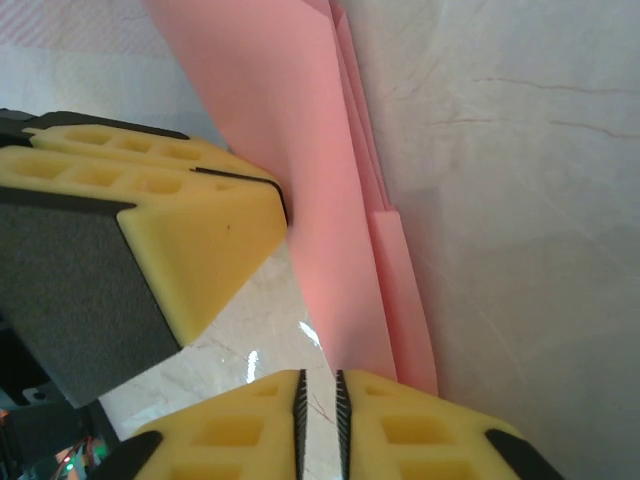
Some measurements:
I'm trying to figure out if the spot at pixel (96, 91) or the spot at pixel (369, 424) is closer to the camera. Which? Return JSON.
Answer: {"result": "spot at pixel (369, 424)"}
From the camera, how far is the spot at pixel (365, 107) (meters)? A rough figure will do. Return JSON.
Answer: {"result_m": 0.08}
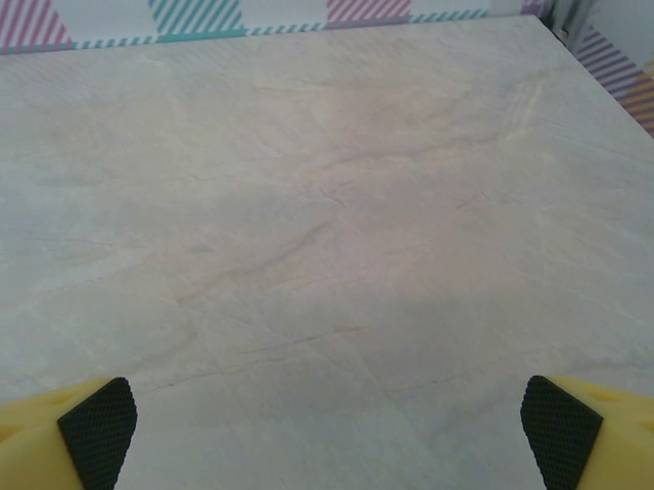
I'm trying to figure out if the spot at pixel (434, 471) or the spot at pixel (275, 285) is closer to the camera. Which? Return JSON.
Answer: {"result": "spot at pixel (434, 471)"}
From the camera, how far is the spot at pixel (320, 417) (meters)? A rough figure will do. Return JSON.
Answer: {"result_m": 0.17}
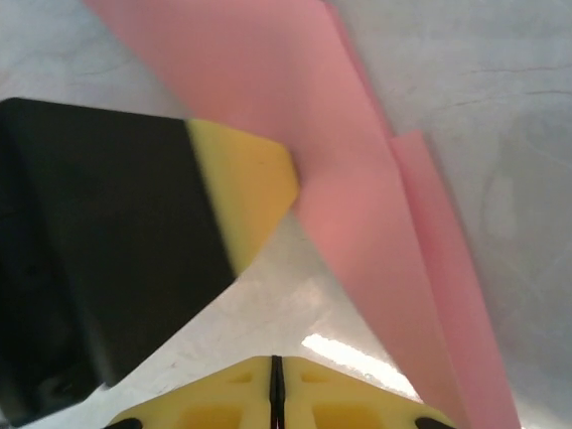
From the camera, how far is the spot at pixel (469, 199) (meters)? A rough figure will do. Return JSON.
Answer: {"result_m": 0.09}
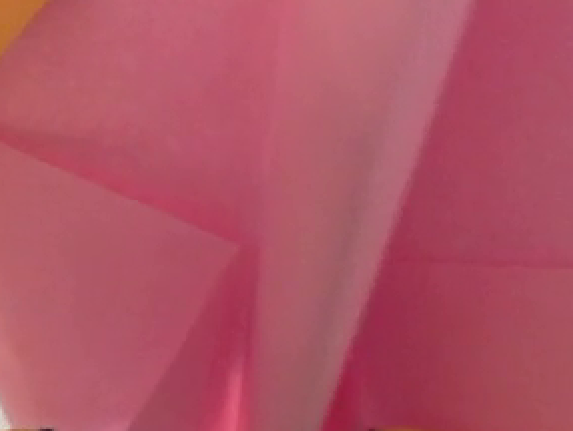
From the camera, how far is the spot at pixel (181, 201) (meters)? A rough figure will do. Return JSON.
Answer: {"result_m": 0.10}
